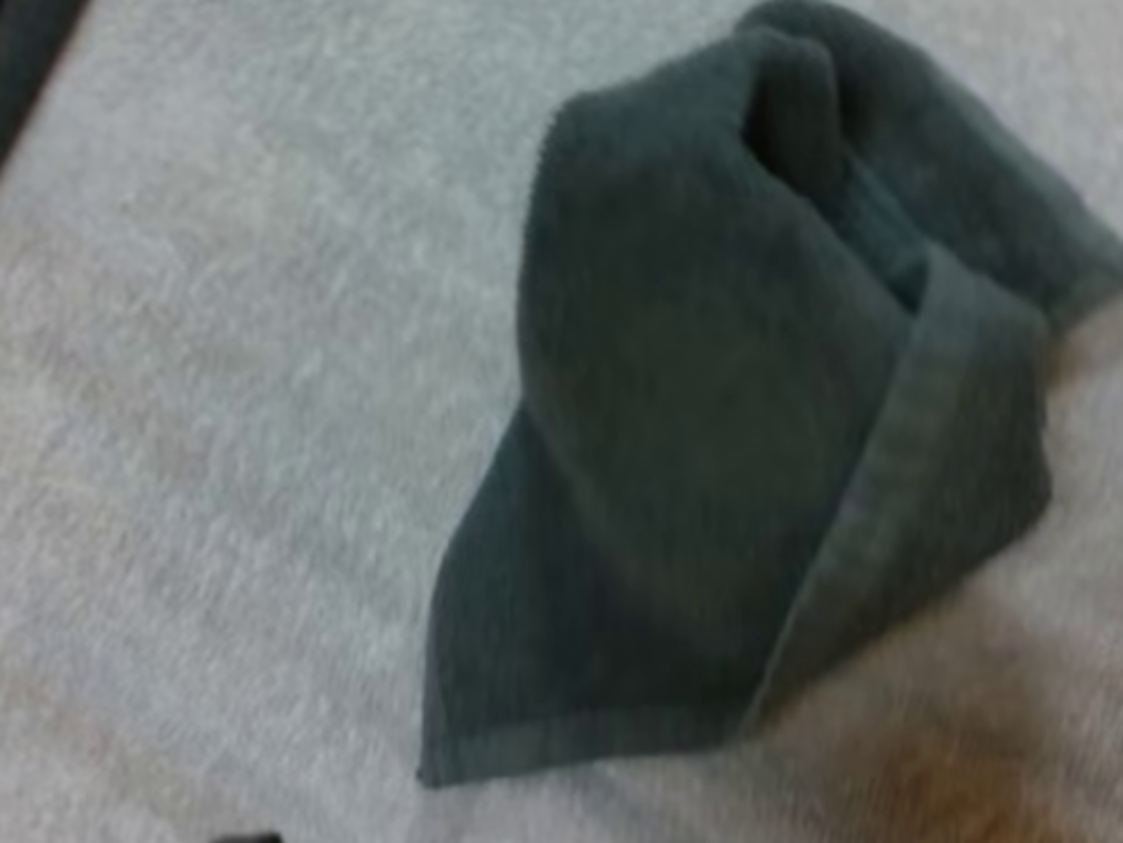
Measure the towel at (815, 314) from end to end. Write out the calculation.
Physical size: about 20.3 cm
Edge pixels: (711, 744), (884, 33)
Size in pixels = sqrt((884 - 711)^2 + (744 - 33)^2) = 732 px
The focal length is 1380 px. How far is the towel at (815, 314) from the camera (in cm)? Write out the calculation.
Distance from the camera = focal length * physical size / size in pixels = 1380 * 20.3 / 732 = 38.3 cm
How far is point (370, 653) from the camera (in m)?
0.387
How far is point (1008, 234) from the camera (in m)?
0.375
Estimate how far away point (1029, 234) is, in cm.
37.5
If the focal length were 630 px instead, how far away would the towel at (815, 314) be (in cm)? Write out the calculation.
Distance from the camera = focal length * physical size / size in pixels = 630 * 20.3 / 732 = 17.5 cm
